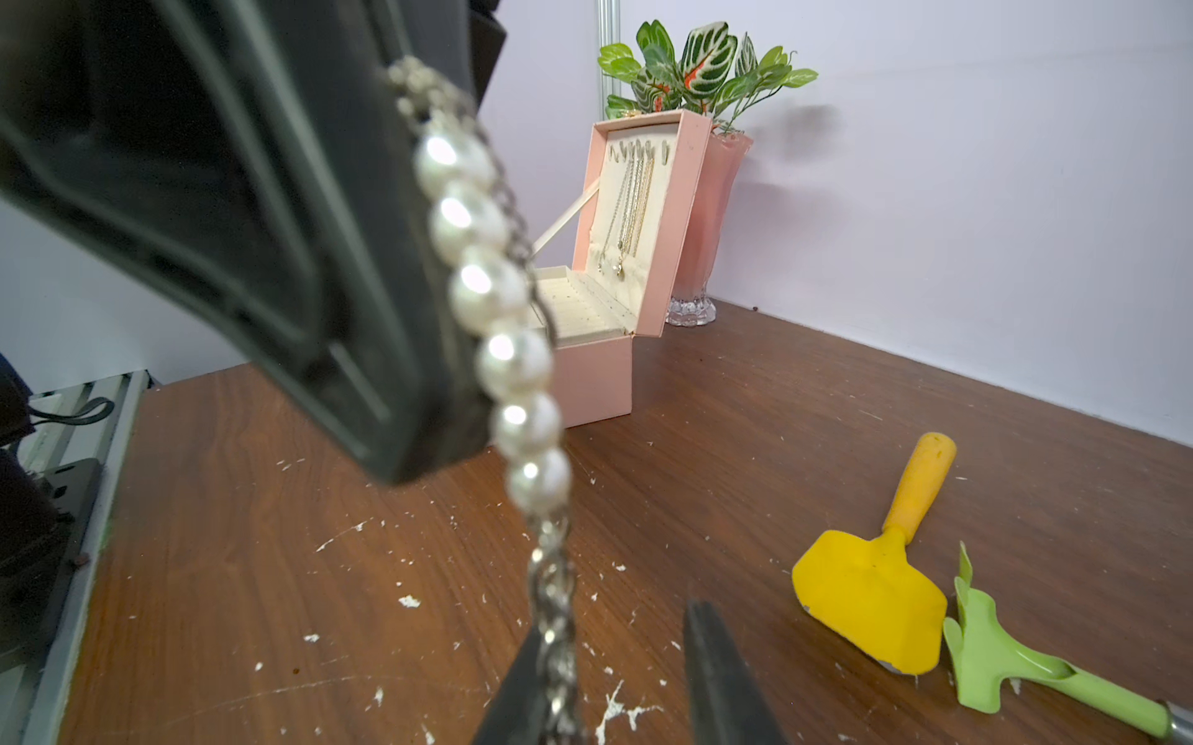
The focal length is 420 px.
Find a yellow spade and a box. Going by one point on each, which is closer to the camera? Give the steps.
Yellow spade: pixel (859, 588), depth ≈ 24.6 cm
Box: pixel (606, 308), depth ≈ 42.4 cm
Compare the depths: 24.6 < 42.4
Closer to the camera: yellow spade
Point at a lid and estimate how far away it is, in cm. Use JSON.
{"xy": [673, 133], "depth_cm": 37.1}
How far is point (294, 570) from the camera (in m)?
0.276
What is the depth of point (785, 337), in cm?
59.0
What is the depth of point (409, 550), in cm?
28.8
